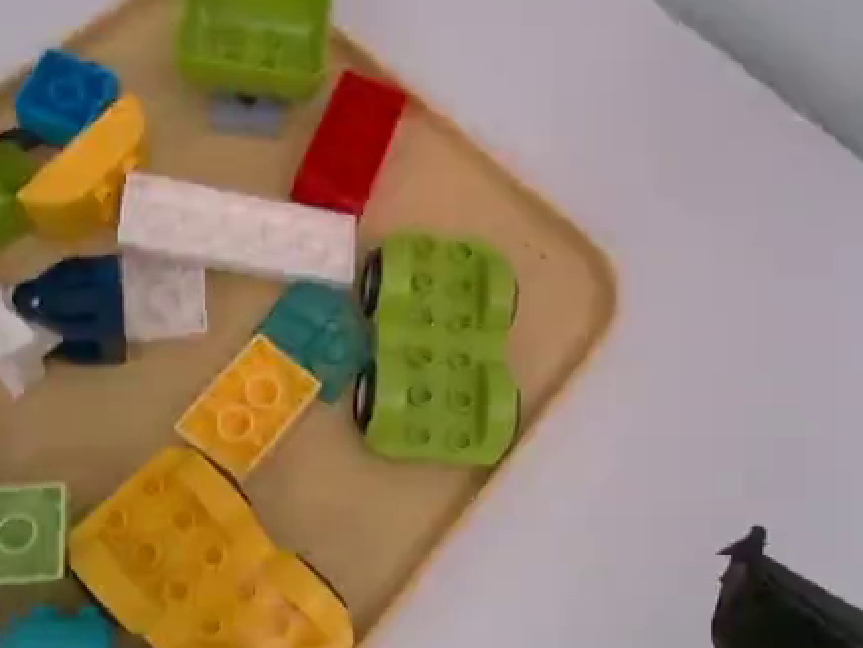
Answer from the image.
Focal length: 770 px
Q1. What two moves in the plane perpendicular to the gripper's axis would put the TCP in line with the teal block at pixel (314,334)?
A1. Left 14 millimeters; down 71 millimeters

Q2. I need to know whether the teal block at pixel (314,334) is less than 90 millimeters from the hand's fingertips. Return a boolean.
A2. False

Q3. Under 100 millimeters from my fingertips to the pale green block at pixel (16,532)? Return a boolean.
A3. False

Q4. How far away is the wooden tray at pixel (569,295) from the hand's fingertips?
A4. Around 280 millimeters

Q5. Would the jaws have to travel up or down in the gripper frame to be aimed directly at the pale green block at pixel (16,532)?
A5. Down

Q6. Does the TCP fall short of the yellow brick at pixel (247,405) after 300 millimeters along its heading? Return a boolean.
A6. False

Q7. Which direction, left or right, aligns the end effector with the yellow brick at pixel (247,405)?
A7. Left

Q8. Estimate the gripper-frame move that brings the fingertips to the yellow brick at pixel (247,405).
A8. Left 38 millimeters; down 84 millimeters; forward 175 millimeters

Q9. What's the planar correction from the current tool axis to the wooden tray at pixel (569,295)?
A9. Right 100 millimeters; down 73 millimeters

